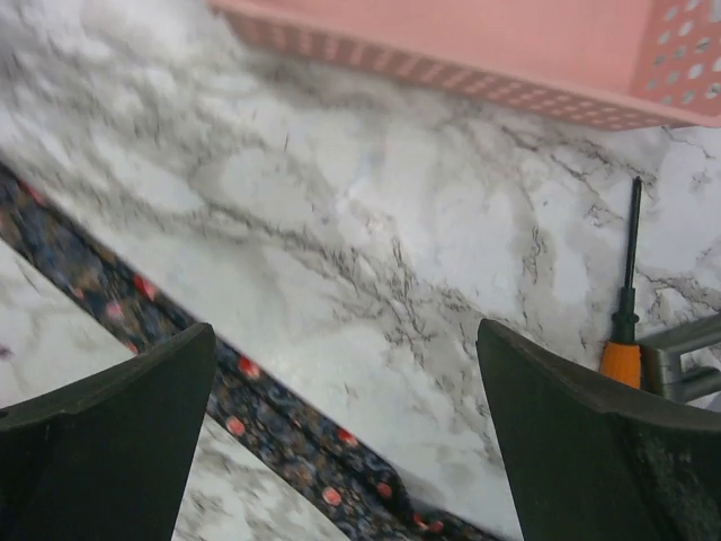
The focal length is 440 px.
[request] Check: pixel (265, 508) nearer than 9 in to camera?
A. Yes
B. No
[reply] B
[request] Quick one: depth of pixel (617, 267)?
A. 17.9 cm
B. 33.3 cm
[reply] B
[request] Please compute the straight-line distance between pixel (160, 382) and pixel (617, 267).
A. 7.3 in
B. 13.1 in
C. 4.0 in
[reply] B
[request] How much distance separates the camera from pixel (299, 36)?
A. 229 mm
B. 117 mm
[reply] A
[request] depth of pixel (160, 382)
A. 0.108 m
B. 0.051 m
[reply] A
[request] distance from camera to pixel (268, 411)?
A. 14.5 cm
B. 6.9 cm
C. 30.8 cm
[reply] C
